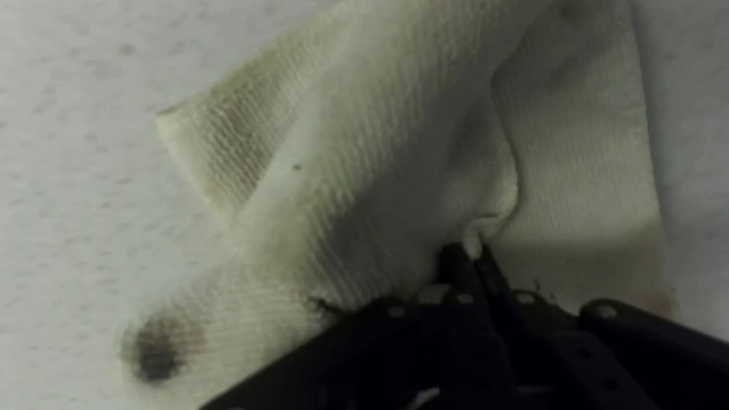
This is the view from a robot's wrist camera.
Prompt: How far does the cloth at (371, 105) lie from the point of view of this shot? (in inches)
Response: Roughly 5.1 inches from the viewpoint.

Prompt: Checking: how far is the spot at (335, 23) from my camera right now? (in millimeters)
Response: Roughly 136 millimeters.

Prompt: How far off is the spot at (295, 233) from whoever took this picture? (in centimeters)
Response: Maybe 13.3 centimeters.

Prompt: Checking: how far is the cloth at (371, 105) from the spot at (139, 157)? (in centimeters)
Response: That's roughly 7.9 centimeters.

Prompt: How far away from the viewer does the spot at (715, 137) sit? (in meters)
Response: Estimated at 0.157 meters.

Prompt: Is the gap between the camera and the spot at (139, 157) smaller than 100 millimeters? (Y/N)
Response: N

